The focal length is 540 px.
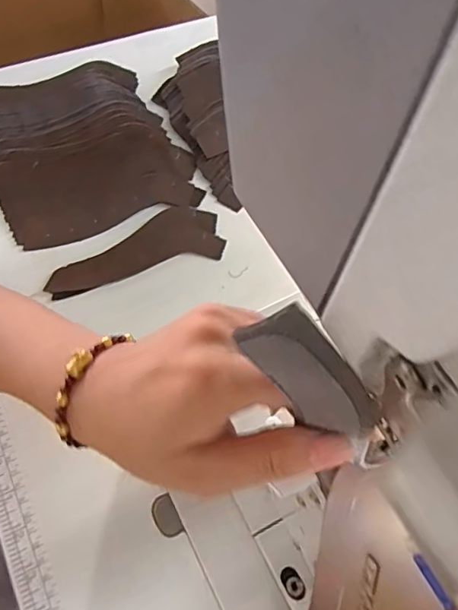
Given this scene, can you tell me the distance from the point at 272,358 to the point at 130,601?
0.996 ft

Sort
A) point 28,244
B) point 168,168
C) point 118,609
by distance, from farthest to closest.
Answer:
point 168,168
point 28,244
point 118,609

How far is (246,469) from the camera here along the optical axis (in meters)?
0.20

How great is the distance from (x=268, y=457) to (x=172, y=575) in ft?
0.75

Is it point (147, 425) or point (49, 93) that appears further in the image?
point (49, 93)

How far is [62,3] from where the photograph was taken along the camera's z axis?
94.4 cm

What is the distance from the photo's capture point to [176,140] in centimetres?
53.7

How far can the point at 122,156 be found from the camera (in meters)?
0.49

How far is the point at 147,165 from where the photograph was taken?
50.4 cm

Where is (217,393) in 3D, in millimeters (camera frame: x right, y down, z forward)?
(-5, 29, 189)

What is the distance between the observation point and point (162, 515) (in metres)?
0.40

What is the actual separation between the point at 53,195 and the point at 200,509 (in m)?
0.29

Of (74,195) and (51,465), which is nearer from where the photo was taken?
(51,465)

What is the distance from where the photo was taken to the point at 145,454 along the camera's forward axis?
0.683ft

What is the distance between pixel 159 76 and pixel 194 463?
50.1 centimetres

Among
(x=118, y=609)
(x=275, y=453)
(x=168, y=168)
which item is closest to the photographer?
(x=275, y=453)

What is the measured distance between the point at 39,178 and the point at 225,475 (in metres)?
0.37

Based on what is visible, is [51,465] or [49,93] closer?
[51,465]

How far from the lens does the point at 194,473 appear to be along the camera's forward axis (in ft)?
0.67

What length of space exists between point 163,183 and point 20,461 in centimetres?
27.4

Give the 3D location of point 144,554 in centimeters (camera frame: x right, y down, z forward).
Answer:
(-5.9, 16.6, 38.4)

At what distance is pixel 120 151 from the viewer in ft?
1.61

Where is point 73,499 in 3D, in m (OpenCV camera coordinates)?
(-0.111, 0.134, 0.389)
